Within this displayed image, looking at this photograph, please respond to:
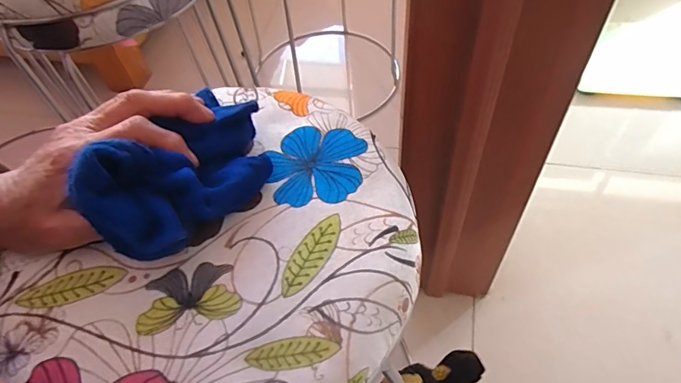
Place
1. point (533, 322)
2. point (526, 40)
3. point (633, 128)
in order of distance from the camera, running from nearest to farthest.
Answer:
point (526, 40) → point (533, 322) → point (633, 128)

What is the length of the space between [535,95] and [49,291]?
0.397 metres

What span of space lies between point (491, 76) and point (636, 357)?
52.0 cm

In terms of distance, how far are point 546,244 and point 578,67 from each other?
0.490 meters

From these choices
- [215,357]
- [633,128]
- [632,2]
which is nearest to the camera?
[215,357]

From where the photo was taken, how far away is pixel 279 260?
282mm

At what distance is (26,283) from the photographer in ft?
0.929

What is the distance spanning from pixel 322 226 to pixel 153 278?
0.359 ft

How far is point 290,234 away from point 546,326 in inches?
22.18

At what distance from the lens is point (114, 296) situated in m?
0.274

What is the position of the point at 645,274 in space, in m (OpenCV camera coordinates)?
(0.497, 0.135, 0.729)

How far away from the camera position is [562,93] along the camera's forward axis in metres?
0.386

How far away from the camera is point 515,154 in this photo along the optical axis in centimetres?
45.3

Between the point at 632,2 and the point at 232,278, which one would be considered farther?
the point at 632,2

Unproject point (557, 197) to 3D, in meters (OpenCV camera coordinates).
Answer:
(0.402, 0.011, 0.830)

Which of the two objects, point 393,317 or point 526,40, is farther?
point 526,40

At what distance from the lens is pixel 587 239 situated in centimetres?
77.8

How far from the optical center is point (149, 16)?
0.491 m

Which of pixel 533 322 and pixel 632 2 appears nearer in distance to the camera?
pixel 533 322

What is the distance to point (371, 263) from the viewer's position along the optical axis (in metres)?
0.279

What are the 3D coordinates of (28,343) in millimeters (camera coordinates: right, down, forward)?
(-181, 88, 260)

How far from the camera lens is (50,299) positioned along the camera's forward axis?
275 mm

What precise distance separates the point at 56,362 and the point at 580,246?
0.774m
